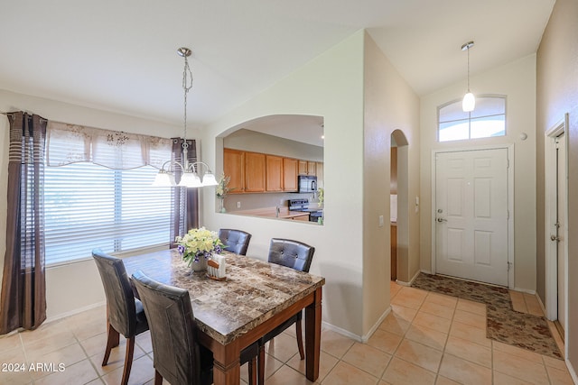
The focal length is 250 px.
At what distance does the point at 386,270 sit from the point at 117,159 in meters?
3.74

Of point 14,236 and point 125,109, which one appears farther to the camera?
point 125,109

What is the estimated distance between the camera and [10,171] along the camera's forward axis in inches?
98.4

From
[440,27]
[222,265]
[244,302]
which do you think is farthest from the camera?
[440,27]

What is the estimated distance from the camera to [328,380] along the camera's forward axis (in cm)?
189

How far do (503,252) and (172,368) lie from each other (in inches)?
174

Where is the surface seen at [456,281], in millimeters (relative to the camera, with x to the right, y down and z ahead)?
(2617, 1396, 3840)

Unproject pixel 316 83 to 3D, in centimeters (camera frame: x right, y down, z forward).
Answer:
(30, -118, 266)

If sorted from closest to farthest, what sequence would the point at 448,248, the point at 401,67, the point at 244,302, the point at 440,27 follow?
the point at 244,302, the point at 440,27, the point at 401,67, the point at 448,248

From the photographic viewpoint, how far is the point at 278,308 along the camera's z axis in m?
1.46

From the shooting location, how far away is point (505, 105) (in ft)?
11.8

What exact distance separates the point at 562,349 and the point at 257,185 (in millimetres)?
4362

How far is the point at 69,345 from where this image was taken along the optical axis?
2354 millimetres

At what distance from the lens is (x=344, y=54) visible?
2428 mm

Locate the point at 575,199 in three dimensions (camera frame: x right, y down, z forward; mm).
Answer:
(2220, 56, 1903)

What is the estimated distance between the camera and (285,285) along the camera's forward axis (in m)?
1.75

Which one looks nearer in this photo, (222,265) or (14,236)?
(222,265)

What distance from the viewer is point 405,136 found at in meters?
3.42

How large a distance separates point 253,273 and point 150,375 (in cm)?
115

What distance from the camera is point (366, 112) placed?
2355 mm

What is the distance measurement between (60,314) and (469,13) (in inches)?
209

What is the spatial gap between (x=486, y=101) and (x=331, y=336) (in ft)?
13.3

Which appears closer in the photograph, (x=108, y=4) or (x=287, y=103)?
(x=108, y=4)
